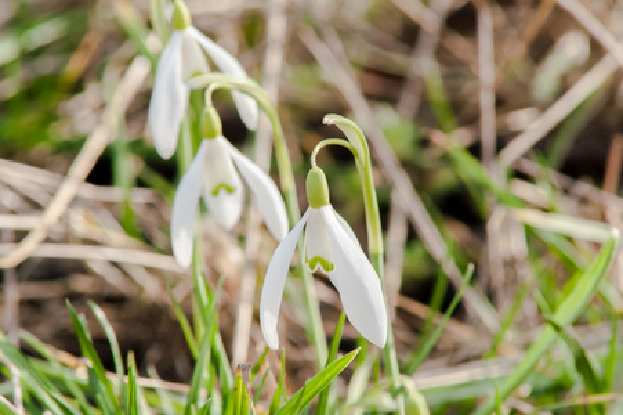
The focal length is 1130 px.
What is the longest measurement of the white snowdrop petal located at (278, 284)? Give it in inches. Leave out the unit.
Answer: 0.9
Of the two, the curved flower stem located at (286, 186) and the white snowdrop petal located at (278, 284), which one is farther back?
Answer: curved flower stem
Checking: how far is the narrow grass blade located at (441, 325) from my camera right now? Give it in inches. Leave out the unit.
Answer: 8.7
